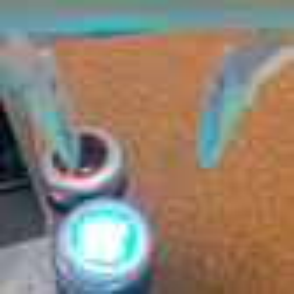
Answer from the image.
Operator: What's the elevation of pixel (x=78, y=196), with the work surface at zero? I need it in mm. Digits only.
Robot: 29
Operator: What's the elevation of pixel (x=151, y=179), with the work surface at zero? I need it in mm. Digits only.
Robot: 0
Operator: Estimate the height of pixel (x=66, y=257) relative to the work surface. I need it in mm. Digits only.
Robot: 43
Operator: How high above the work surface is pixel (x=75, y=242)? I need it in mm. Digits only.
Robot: 44
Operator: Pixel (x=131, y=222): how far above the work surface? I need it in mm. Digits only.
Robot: 41
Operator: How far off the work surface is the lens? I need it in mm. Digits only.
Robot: 264
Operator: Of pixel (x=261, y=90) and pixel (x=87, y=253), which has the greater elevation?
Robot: pixel (x=87, y=253)
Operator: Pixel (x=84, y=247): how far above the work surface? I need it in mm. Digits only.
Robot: 44
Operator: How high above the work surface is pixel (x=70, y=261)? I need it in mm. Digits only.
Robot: 43
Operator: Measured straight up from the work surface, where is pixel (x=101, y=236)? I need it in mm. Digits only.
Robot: 44
